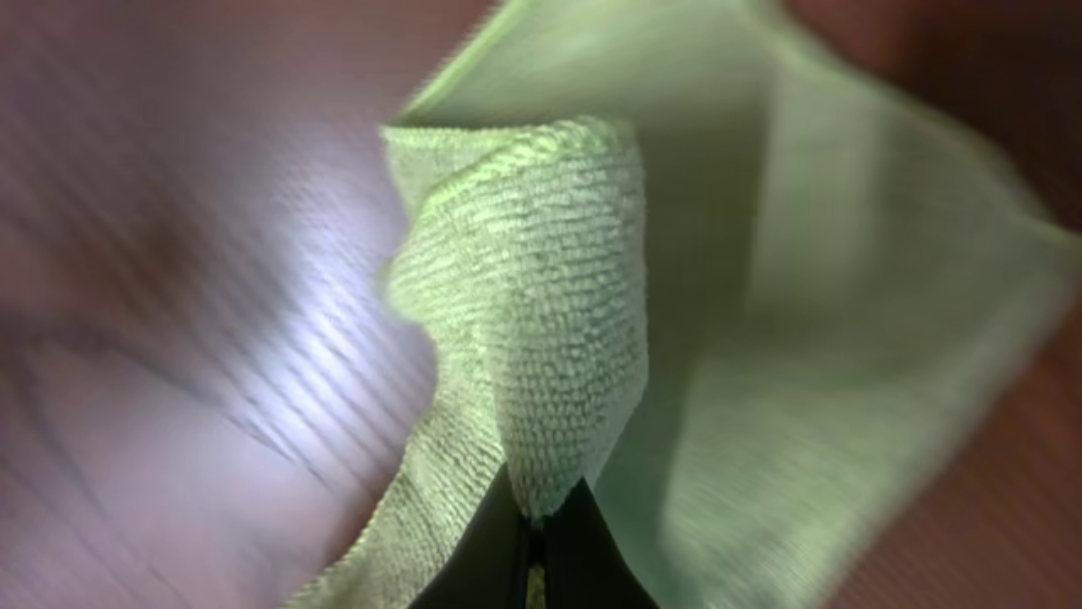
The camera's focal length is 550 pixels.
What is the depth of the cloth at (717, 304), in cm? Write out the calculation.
Real size ≈ 19.2 cm
Edges: (394, 304), (1064, 304)
Size in the image = 1064 − 394 = 670 px
Depth = focal length × real size / size in the image = 550 × 19.2 / 670 = 15.8 cm
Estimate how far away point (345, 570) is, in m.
0.184
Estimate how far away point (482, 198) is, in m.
0.110
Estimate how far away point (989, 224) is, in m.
0.153
